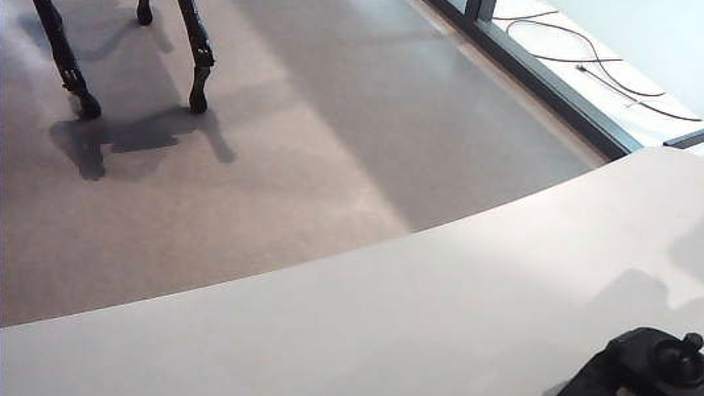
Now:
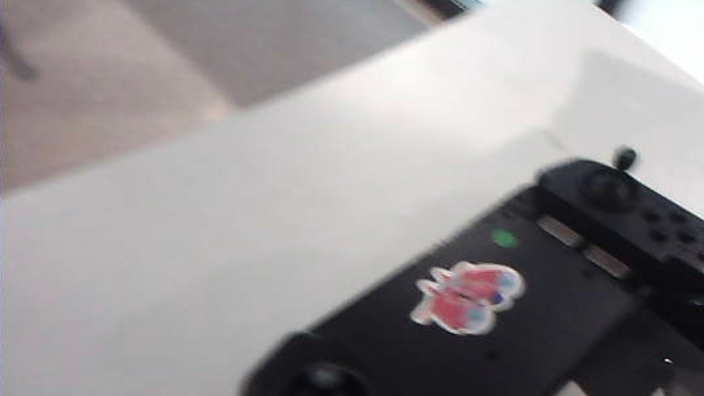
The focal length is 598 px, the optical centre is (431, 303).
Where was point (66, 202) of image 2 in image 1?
[284, 303]
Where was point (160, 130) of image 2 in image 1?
[326, 219]
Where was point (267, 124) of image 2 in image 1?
[429, 259]
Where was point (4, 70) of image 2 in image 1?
[213, 156]
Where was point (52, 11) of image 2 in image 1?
[258, 112]
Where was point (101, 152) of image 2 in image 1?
[276, 232]
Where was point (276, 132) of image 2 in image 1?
[435, 266]
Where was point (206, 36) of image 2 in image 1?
[377, 144]
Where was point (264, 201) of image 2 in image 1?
[419, 319]
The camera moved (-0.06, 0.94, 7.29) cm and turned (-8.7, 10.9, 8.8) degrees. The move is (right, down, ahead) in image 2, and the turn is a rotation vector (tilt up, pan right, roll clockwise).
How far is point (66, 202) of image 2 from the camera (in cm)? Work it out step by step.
In image 1: (284, 303)
Lens distortion: small
With the camera's turn undone = (284, 303) rotated by (8.7, -10.9, -8.8) degrees = (149, 242)
Shift in x = 149 - 66 = 83 px
Pixels from centre = 149 - 431 = -282 px
Depth = (focal length × move right - pixels from centre × move ahead) / shift = (598 × (-0.06) - (-282) × 7.29) / 83 = (-35.88 - (-2055.78)) / 83 = 2019.9 / 83 = 24.3 cm
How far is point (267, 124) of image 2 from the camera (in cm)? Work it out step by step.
In image 1: (429, 259)
Lens distortion: small
With the camera's turn undone = (429, 259) rotated by (8.7, -10.9, -8.8) degrees = (298, 174)
Shift in y = 174 - 124 = 50 px
Pixels from centre = 174 - 303 = -129 px
Depth = (focal length × move down - pixels from centre × move ahead) / shift = (598 × 0.94 - (-129) × 7.29) / 50 = (562.12 - (-940.41)) / 50 = 1502.53 / 50 = 30.1 cm
